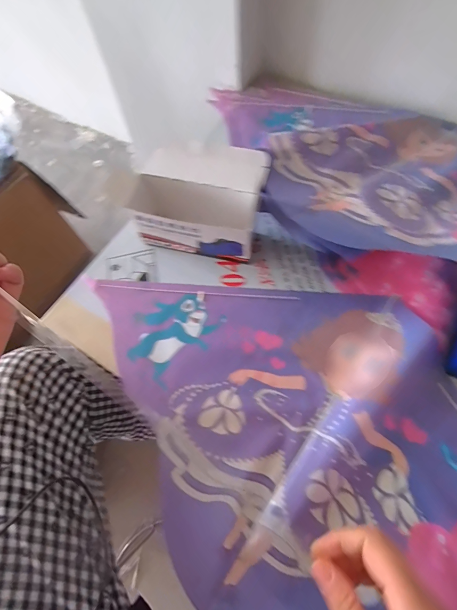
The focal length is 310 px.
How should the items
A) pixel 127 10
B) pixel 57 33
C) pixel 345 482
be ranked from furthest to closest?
pixel 57 33
pixel 127 10
pixel 345 482

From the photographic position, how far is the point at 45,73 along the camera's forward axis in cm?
120.5

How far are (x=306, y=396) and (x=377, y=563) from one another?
28.7 centimetres

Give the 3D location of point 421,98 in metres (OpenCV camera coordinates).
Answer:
(0.632, -0.675, 1.019)

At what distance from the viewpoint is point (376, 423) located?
0.45 meters

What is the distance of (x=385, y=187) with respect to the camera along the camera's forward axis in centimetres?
54.4

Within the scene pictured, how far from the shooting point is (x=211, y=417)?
1.548ft

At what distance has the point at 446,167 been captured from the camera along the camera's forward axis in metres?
0.57

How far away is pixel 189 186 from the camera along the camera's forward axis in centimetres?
51.4

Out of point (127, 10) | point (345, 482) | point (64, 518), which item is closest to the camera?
point (64, 518)

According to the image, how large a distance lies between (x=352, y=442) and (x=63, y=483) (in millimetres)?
384

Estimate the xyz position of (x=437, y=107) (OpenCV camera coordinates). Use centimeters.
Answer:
(68.0, -64.0, 101.4)

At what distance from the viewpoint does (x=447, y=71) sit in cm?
95.9

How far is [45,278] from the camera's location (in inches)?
34.01

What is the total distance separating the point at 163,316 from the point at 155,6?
3.315ft

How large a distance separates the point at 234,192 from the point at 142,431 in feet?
1.70

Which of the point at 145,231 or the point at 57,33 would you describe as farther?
the point at 57,33

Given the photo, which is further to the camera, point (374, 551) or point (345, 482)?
point (345, 482)

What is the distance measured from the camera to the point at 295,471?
433 mm

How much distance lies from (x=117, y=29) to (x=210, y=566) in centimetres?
140.2

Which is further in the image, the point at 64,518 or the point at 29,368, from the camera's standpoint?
the point at 29,368

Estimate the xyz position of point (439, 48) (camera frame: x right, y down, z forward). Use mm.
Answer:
(633, -768, 935)

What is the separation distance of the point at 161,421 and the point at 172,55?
1.18 m
